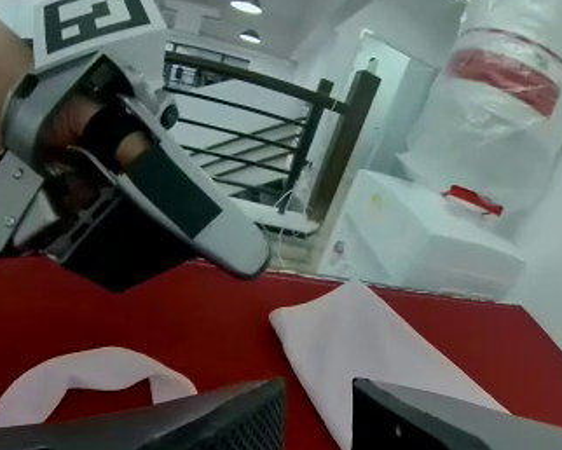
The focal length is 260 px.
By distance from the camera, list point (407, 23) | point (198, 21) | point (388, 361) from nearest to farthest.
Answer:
1. point (388, 361)
2. point (407, 23)
3. point (198, 21)

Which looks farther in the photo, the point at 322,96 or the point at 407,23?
the point at 407,23

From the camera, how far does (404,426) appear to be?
0.198 ft

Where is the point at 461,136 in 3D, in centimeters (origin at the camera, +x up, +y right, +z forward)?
(13.9, 26.5, 33.5)

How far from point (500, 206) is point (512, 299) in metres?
0.20

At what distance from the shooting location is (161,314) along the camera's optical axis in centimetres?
18.9

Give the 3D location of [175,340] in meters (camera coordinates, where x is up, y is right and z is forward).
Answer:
(-0.081, -0.077, 0.173)

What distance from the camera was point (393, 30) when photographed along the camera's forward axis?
109.64 inches

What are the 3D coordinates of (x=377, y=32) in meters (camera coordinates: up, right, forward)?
(2.481, 1.151, 2.844)

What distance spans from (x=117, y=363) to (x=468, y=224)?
474 mm

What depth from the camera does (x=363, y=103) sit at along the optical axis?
159.3 centimetres

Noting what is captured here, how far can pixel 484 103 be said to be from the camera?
0.991ft

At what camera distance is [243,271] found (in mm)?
118

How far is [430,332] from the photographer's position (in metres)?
0.25

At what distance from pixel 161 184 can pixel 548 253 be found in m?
0.59

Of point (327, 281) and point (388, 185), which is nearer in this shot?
point (327, 281)

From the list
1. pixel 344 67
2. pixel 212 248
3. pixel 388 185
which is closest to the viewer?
pixel 212 248

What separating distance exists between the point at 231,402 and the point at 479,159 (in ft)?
1.42

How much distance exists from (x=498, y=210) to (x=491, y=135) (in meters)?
0.13

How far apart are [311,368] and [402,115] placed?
382.4cm

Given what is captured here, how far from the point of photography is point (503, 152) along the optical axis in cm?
30.5

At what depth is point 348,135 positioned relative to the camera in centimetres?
167.7

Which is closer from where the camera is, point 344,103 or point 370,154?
point 344,103
